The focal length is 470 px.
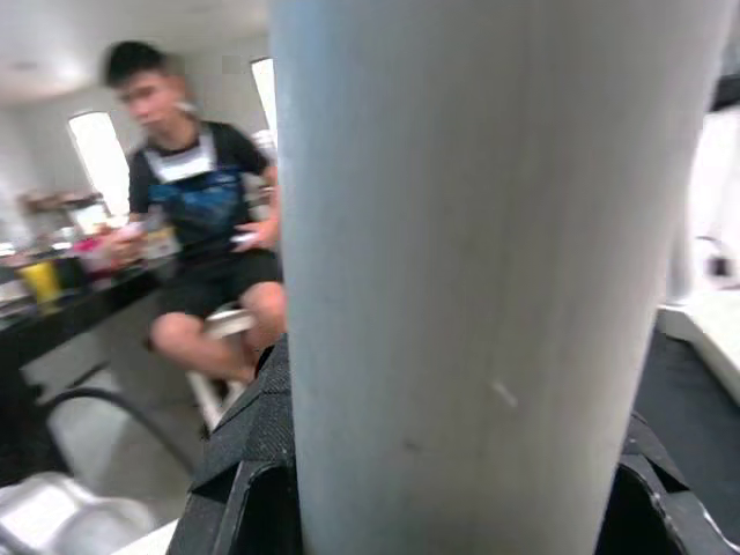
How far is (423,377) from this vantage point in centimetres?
5.1

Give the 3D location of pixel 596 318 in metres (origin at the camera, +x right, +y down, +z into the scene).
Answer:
(0.024, 0.004, 0.049)

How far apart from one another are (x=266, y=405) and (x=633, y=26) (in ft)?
0.214

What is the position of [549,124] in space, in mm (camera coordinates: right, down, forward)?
(16, -14, 42)

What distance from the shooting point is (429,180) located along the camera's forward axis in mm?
44

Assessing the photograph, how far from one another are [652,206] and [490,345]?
0.070 feet

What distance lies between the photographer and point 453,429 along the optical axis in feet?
0.174

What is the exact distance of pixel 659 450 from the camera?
0.222ft

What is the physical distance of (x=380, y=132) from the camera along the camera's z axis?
44mm

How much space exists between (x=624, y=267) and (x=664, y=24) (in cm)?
2.2

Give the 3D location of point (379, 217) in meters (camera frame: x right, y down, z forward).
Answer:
(0.001, -0.006, 0.046)

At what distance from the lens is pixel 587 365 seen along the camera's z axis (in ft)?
0.168

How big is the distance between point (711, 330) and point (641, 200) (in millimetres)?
509

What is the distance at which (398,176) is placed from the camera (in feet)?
0.148

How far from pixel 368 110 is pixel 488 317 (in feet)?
0.078

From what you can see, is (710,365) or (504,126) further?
(710,365)

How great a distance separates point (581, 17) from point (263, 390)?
0.065 m

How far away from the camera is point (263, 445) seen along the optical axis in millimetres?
65

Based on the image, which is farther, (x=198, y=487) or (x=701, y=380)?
(x=701, y=380)

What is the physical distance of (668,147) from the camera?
4.5 centimetres

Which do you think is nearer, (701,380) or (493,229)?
(493,229)
